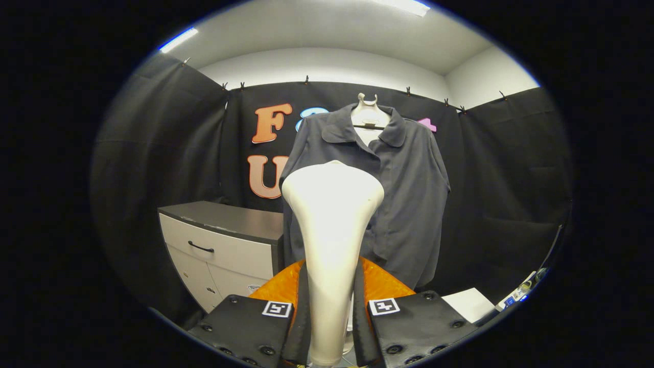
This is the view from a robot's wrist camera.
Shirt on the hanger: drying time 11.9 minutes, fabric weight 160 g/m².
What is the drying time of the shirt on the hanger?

11.9 minutes

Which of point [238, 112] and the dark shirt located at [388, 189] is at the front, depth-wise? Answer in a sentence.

The dark shirt located at [388, 189] is closest.

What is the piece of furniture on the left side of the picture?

A white cabinet with a dark top

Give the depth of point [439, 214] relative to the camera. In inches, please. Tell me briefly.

Depth: 15.0 inches.

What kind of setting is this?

It is an indoor space with black curtains hung around white walls.

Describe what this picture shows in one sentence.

A gripper holds a smooth white object in front of a dark collared shirt on a hanger, with a drawer cabinet to the left and colourful letters on a black curtain behind.

